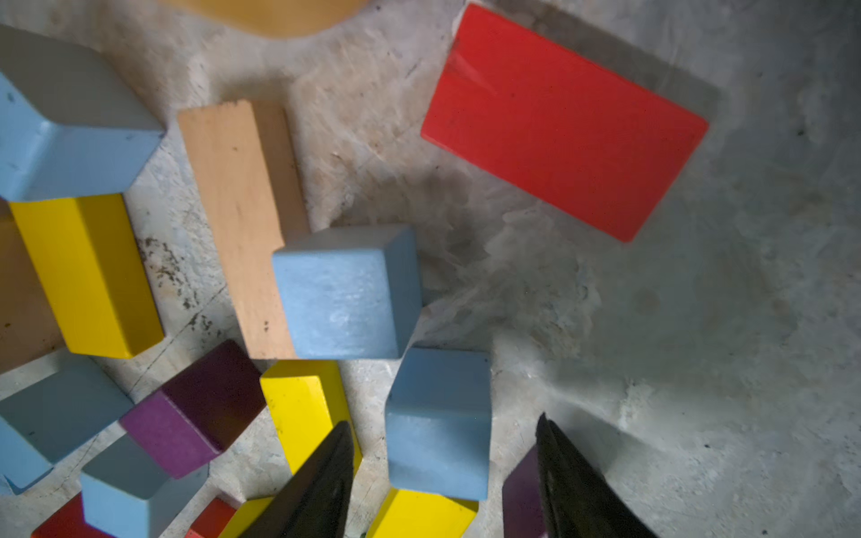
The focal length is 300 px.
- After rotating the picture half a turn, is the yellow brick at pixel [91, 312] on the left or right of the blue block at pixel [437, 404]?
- right
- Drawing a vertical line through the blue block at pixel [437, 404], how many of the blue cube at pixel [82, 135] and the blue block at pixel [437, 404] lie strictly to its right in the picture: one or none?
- none
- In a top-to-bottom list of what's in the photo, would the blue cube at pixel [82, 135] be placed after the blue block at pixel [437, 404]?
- no
